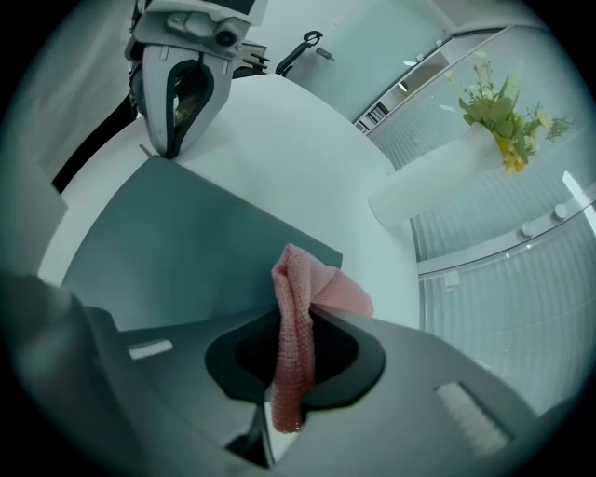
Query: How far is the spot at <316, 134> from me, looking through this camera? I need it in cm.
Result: 25.4 centimeters or so.
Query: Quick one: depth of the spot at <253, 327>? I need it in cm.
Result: It's 6.4 centimeters away.
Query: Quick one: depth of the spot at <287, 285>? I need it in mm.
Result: Close to 96 millimeters.
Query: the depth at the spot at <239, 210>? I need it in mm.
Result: The depth is 115 millimeters.
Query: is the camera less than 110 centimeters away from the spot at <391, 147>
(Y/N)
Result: Y
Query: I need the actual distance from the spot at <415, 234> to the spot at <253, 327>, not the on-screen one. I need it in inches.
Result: approx 18.4 inches
